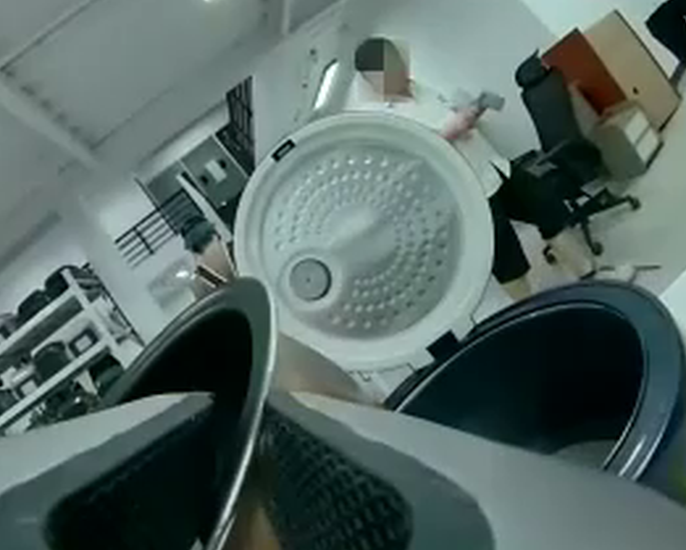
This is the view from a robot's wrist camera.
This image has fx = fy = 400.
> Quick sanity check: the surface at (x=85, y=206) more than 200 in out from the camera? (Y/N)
N.
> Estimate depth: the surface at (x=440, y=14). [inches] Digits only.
124.3
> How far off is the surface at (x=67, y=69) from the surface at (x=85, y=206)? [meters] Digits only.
1.243
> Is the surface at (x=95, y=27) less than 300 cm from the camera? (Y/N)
Y.
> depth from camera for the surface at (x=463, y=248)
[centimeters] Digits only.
42.1
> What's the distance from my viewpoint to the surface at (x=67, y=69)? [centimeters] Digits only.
182.8
